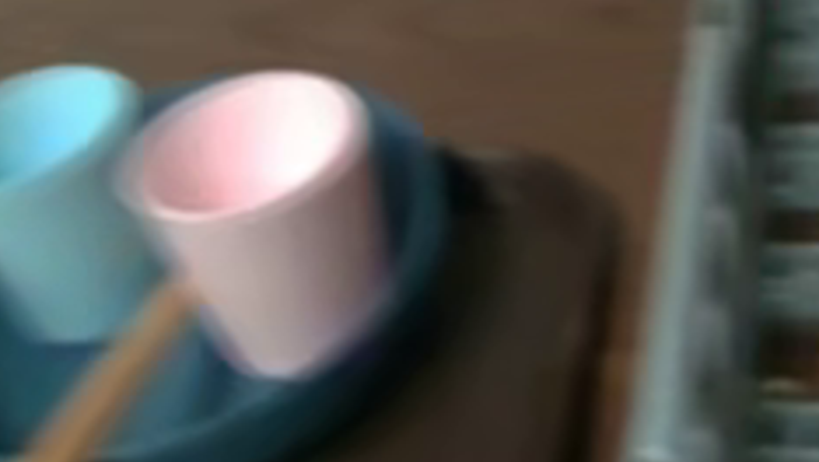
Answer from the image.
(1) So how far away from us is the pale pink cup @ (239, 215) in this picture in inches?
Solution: I'd estimate 13.0 in.
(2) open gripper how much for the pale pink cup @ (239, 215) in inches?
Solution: Looks like 2.7 in.
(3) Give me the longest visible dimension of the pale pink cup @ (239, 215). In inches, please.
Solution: Roughly 3.8 in at its longest.
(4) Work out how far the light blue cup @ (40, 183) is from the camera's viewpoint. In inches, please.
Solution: Its depth is about 14.6 in.
